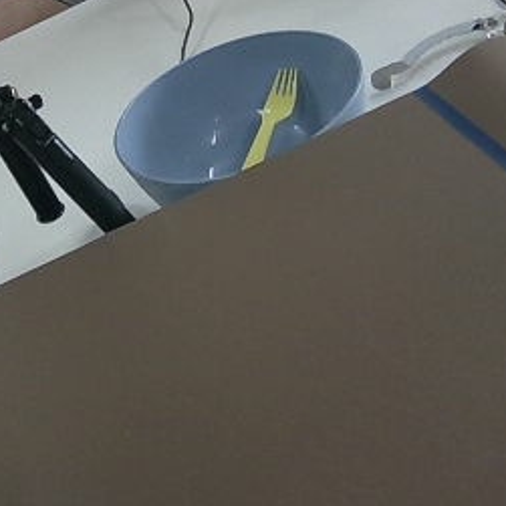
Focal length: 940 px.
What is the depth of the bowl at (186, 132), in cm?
70.7
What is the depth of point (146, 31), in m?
1.09
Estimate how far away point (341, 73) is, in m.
0.71
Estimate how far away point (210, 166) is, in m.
0.76
